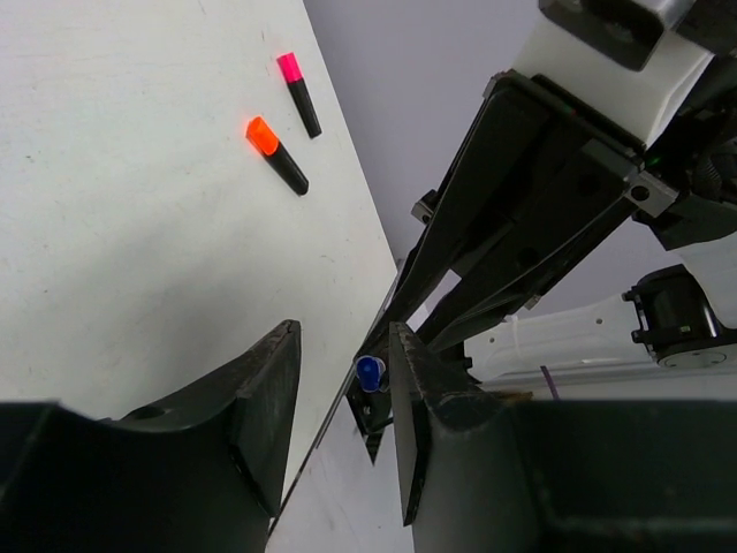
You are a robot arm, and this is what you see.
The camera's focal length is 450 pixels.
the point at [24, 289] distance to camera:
250 mm
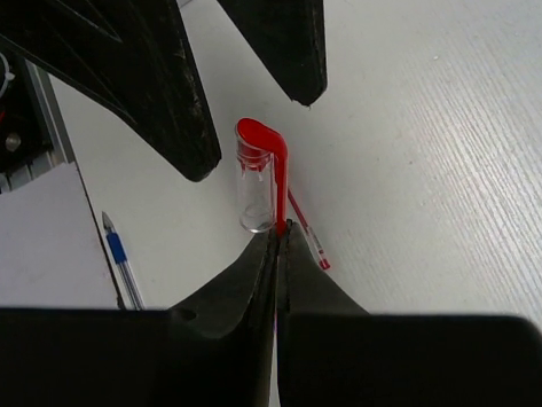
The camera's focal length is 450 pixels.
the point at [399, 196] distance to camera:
360 mm
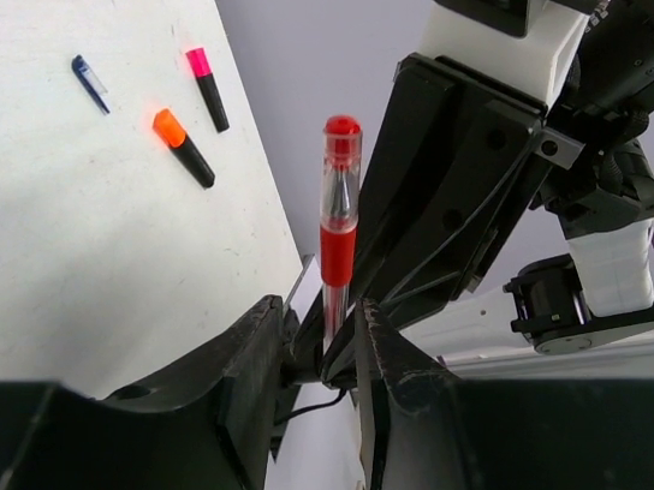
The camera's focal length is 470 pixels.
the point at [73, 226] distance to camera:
370 mm
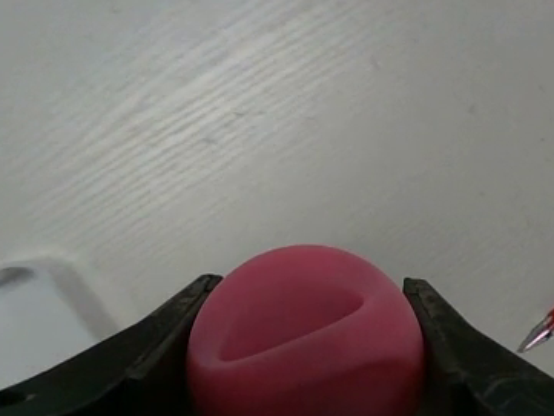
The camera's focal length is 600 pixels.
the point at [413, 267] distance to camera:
301 mm
